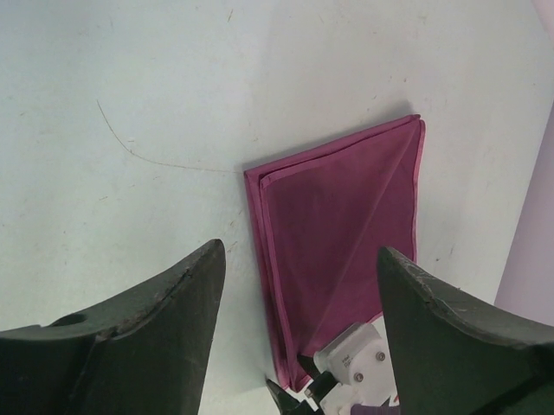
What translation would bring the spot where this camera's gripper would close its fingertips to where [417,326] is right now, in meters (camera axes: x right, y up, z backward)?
(0.027, -0.012, 0.056)

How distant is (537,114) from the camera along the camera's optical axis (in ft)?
2.363

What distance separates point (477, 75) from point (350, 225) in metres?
0.322

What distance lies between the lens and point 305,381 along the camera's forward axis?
15.33 inches

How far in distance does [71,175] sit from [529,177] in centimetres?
87.9

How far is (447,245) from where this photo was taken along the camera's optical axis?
22.73 inches

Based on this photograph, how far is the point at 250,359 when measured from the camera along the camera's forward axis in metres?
0.351

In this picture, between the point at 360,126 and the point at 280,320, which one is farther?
the point at 360,126

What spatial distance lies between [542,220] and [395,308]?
88.3 centimetres

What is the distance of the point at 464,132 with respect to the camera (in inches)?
20.76

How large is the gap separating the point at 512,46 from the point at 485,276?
43.7 centimetres

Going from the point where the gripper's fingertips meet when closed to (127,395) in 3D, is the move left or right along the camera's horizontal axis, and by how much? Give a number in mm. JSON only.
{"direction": "left", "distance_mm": 37}

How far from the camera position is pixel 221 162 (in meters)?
0.283

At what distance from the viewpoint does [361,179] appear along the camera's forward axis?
384 mm

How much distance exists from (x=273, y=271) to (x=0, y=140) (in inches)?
8.32

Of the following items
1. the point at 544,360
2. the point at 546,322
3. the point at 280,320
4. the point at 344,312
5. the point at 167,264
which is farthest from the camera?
the point at 546,322

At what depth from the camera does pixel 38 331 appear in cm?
6.7

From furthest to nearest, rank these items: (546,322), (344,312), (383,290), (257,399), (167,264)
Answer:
(546,322) → (344,312) → (257,399) → (167,264) → (383,290)

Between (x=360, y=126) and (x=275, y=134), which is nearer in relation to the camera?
(x=275, y=134)

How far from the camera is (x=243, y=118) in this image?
0.287 meters

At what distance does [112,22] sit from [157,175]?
9.3cm

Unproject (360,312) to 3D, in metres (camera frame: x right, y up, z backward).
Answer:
(0.103, -0.129, -0.450)

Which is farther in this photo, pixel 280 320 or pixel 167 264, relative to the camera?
pixel 280 320

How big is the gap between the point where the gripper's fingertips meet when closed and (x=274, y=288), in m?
0.195

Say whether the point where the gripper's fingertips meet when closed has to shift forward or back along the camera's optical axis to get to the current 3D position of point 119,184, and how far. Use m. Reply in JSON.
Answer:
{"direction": "forward", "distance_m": 0.092}

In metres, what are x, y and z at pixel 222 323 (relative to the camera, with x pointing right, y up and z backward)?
(-0.046, -0.099, -0.320)

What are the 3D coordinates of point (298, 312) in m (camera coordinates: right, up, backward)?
(0.022, -0.105, -0.370)
